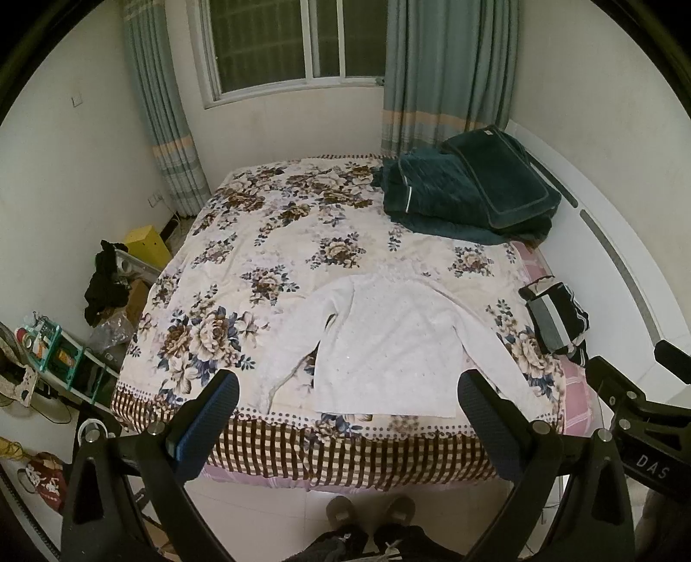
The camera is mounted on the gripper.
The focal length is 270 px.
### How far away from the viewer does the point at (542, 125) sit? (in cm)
I'd say 95.4cm.

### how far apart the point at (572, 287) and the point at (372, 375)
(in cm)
approx 95.3cm

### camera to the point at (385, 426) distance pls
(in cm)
Approximately 63.5cm.

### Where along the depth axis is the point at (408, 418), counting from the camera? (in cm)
The depth is 64.5cm.

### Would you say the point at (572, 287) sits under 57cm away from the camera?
nope

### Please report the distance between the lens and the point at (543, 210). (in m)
Its depth is about 0.905m.

